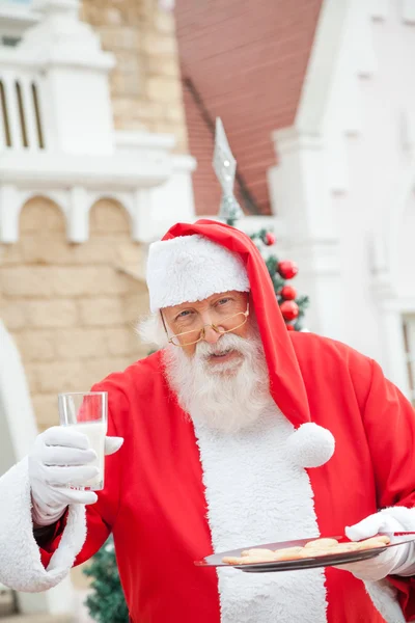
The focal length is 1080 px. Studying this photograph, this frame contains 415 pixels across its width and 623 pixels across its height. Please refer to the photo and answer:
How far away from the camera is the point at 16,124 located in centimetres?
505

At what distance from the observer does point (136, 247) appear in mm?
5207

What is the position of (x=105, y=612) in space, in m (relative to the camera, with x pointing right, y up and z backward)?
(-0.38, -1.11, -4.00)

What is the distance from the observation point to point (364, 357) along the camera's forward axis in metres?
2.71

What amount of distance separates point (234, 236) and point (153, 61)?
397 cm

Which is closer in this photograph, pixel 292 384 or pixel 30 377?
pixel 292 384

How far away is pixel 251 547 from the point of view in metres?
2.41

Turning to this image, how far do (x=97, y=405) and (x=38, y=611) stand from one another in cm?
310

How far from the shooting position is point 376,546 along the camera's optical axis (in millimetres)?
2133

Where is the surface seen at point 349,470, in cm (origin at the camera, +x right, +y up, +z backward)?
(33, -38, -255)

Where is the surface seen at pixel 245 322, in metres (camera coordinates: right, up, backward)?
(0.09, -0.03, -2.62)

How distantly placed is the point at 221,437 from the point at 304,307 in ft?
4.85

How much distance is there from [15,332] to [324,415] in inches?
99.3

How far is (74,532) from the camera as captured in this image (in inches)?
91.0

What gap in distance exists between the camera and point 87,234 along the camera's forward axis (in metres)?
5.05

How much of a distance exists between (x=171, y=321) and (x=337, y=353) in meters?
0.43

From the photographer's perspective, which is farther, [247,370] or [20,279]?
[20,279]

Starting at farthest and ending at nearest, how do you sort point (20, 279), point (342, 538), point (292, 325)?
1. point (20, 279)
2. point (292, 325)
3. point (342, 538)

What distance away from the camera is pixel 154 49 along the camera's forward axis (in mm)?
6371

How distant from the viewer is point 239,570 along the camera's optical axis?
2.45 meters

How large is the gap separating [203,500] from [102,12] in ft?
14.3

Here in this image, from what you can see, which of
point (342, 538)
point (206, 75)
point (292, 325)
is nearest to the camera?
point (342, 538)
